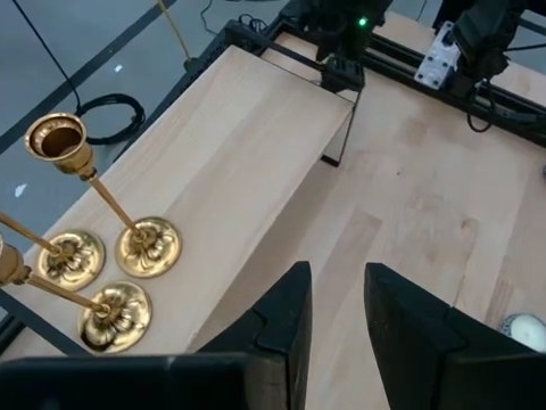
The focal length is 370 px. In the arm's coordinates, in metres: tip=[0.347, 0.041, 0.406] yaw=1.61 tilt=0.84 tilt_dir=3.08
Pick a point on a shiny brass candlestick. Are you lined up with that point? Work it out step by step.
Shiny brass candlestick: at (150, 240)
Spot straight below the gripper: (274, 373)
Offset right in the image ~ -0.136 m
Offset up in the image ~ 0.110 m
Image right, in the arm's axes = (cos(yaw), sin(yaw)) = (cos(1.61), sin(1.61)) = (-0.039, 0.999)
Image up, in the arm's axes = (-sin(yaw), cos(yaw)) = (-0.999, -0.039)
Move = offset right * image right + offset up * image up = -0.136 * (-0.039, 0.999) + 0.110 * (-0.999, -0.039) = (-0.105, -0.140) m
Target = tip + move = (0.347, 0.041) + (-0.105, -0.140) = (0.242, -0.099) m
Length of the move = sqrt((-0.105)**2 + (-0.140)**2) = 0.175 m
Lined up (within 0.02 m)? 0.175 >= 0.02, so no
